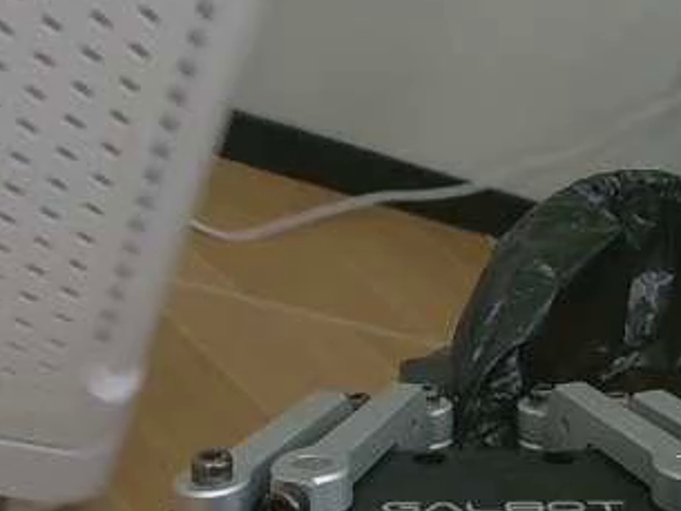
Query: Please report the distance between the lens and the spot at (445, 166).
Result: Around 1056 millimetres.
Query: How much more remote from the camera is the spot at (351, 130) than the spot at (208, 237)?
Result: Around 158 millimetres.
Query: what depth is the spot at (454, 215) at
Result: Around 1063 millimetres.
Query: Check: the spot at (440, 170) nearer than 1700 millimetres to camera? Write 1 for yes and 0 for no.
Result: 1
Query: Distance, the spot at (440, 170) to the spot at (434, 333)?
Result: Around 261 millimetres.
